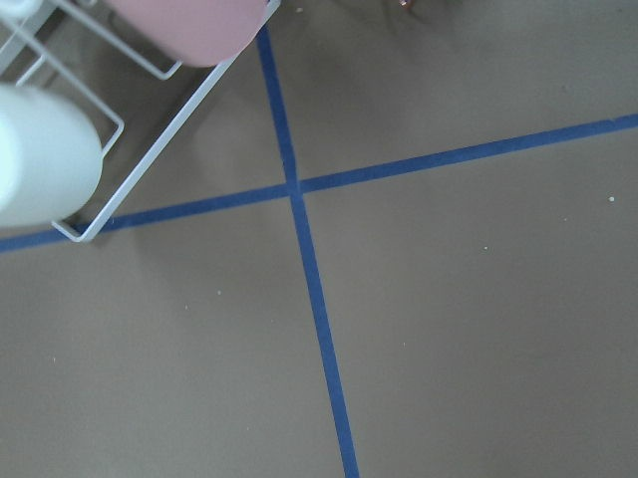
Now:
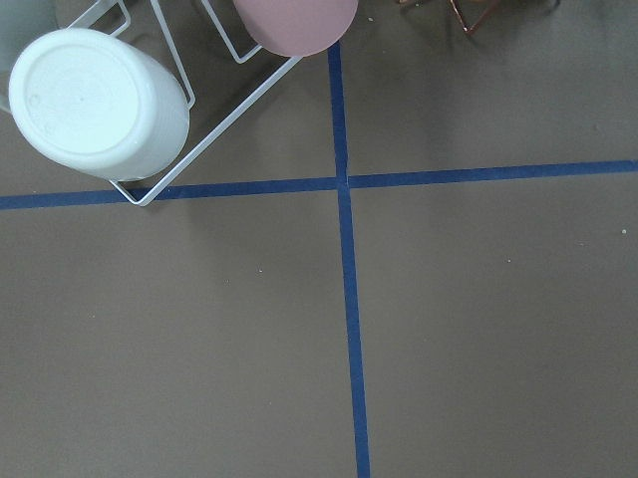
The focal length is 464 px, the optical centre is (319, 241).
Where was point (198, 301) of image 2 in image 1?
[158, 334]
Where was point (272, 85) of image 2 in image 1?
[205, 95]
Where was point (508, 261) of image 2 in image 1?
[486, 248]
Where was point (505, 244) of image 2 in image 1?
[480, 230]
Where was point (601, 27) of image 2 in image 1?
out of view
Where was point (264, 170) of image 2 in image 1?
[209, 187]
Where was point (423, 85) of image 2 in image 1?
[366, 71]
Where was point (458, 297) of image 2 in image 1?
[435, 294]
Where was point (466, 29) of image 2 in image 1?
[404, 3]
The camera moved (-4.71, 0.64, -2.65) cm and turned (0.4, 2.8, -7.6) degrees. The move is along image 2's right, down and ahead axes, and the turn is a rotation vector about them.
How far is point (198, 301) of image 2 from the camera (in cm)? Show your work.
In image 1: (158, 334)
Lens distortion: small
With the camera's turn undone = (158, 334) rotated by (-0.4, -2.8, 7.6) degrees = (121, 315)
Shift in x = 121 - 198 = -77 px
Pixels from centre = 121 - 319 = -198 px
Depth = (focal length * move right - pixels from centre * move ahead) / shift = (464 * (-4.71) - (-198) * (-2.65)) / (-77) = (-2185.44 - 524.7) / (-77) = -2710.14 / (-77) = 35.2 cm
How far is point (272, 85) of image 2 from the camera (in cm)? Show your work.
In image 1: (205, 95)
Lens distortion: small
With the camera's turn undone = (205, 95) rotated by (-0.4, -2.8, 7.6) degrees = (201, 81)
Shift in x = 201 - 272 = -71 px
Pixels from centre = 201 - 319 = -118 px
Depth = (focal length * move right - pixels from centre * move ahead) / shift = (464 * (-4.71) - (-118) * (-2.65)) / (-71) = (-2185.44 - 312.7) / (-71) = -2498.14 / (-71) = 35.2 cm
